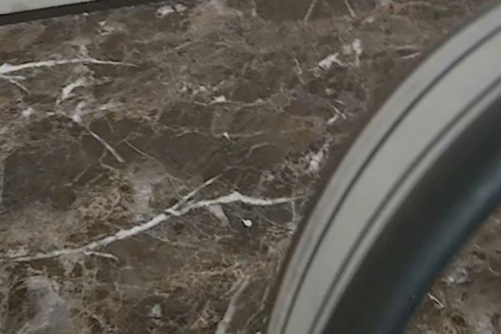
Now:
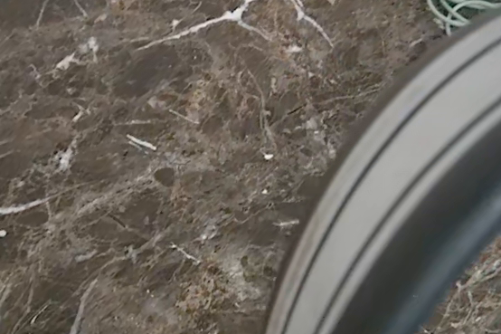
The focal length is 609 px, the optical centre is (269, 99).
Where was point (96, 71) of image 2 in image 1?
[357, 75]
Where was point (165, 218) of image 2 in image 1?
hidden
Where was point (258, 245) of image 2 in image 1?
out of view
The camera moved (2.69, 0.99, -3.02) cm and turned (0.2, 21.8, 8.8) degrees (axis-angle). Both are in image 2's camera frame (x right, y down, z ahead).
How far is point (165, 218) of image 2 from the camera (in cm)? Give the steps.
In image 1: hidden, so can't triangulate
Depth by eye ≈ 45.6 cm
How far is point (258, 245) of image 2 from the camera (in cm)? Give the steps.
In image 1: out of view, so can't triangulate
Depth by eye ≈ 45.7 cm
